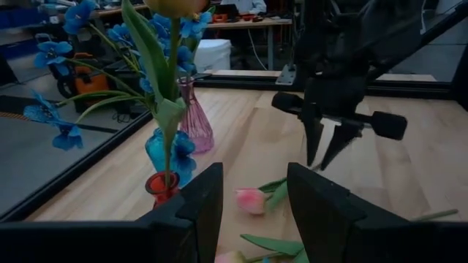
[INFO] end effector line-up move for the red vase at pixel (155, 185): Left: 0.098 metres, then down: 0.086 metres
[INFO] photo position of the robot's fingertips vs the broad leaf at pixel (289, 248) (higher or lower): Higher
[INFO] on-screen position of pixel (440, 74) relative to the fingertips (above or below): Above
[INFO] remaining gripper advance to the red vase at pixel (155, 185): 0.126 metres
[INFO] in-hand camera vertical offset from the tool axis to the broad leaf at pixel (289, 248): Down: 0.171 metres
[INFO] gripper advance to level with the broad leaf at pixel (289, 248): 0.123 metres
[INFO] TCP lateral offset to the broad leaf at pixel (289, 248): Right: 0.055 metres
